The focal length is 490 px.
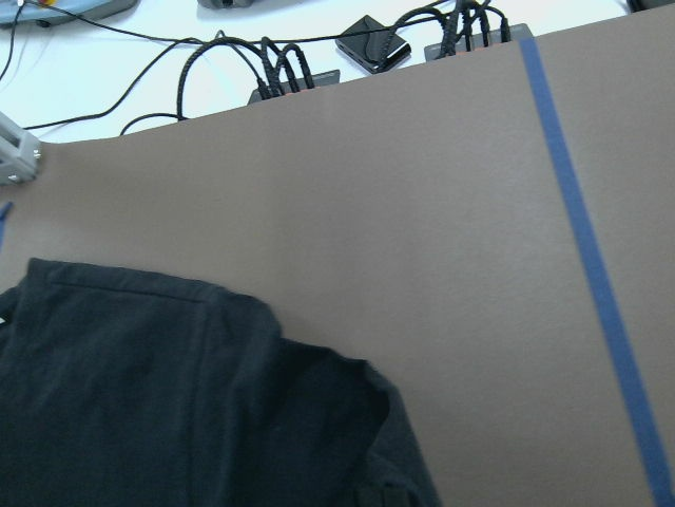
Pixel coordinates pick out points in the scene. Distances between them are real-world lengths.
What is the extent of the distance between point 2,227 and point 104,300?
13.4 centimetres

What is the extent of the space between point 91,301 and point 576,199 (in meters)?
0.299

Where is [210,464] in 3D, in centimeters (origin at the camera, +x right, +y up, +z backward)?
(-6.6, -10.9, -25.1)

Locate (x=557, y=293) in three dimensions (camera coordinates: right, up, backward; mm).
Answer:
(109, -21, -244)

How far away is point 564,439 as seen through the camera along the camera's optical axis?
8.50 inches

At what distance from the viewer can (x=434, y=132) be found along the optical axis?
0.307m

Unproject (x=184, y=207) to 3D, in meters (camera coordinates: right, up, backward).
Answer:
(-0.106, 0.030, -0.335)

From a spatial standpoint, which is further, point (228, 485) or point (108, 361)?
point (108, 361)

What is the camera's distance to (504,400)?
229 millimetres

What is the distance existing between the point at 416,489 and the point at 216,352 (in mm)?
139

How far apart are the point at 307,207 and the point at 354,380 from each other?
0.113m

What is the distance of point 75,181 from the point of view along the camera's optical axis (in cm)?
37.4

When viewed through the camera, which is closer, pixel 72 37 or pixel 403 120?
pixel 403 120

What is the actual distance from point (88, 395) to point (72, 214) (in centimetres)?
14.2

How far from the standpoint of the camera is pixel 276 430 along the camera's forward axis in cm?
25.2

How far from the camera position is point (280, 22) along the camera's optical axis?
0.561m

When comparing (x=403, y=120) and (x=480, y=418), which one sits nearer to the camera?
(x=480, y=418)

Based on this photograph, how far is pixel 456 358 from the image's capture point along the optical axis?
9.60 inches

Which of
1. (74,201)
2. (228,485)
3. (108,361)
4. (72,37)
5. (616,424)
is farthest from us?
(72,37)

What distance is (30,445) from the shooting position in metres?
0.284

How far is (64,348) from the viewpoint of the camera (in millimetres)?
306

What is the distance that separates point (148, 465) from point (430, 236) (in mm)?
198

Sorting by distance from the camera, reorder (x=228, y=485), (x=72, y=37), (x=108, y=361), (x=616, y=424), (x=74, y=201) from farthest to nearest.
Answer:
1. (x=72, y=37)
2. (x=74, y=201)
3. (x=108, y=361)
4. (x=228, y=485)
5. (x=616, y=424)
